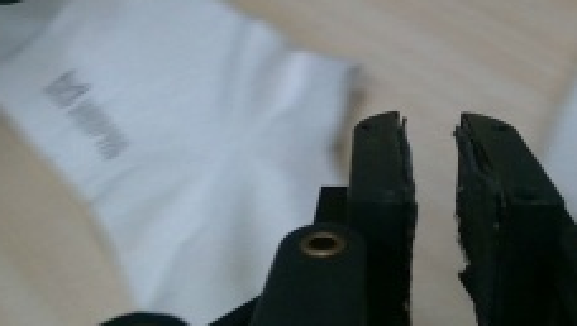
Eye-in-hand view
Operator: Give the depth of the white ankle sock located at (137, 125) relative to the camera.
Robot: About 19.2 centimetres from the camera.
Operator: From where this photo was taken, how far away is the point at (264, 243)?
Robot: It's roughly 16.1 centimetres from the lens.
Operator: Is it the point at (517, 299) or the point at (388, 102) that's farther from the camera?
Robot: The point at (388, 102) is more distant.
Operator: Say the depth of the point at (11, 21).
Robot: 23.3 centimetres or so.
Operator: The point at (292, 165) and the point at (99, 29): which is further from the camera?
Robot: It's the point at (99, 29).
